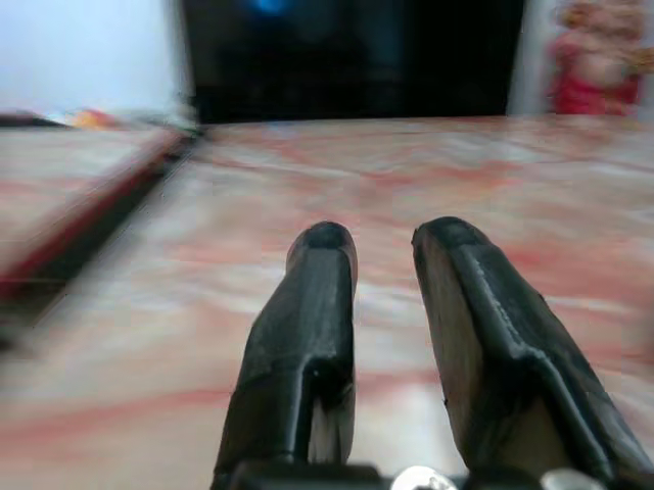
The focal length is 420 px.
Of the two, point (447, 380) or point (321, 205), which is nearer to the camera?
point (447, 380)

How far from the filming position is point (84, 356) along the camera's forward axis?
22.4cm

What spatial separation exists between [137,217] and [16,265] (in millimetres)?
118

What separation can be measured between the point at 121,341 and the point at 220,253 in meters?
0.12

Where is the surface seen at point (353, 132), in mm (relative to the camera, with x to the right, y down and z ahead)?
(56, -233, 868)

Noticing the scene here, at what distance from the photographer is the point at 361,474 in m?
0.06

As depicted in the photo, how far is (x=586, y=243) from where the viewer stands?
13.32 inches

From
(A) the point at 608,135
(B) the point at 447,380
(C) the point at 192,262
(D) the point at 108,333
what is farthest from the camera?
(A) the point at 608,135

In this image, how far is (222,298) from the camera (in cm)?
27.0

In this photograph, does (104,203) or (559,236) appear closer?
(559,236)

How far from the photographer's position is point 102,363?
0.22m

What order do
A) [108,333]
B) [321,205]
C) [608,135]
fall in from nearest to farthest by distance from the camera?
[108,333] → [321,205] → [608,135]

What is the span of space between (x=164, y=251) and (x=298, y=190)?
19.8 cm

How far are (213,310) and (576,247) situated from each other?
288 mm

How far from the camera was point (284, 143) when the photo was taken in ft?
2.61

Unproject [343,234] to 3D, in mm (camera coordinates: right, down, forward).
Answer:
(4, -2, 95)

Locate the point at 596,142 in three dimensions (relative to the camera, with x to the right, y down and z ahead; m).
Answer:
(0.484, -0.179, 0.727)

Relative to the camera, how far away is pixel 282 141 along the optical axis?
2.648 ft

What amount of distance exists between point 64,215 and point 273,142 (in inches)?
17.57

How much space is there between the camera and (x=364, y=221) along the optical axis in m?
0.39

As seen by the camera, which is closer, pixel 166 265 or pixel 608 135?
pixel 166 265

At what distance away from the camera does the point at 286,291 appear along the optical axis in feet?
0.24

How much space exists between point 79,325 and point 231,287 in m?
0.10
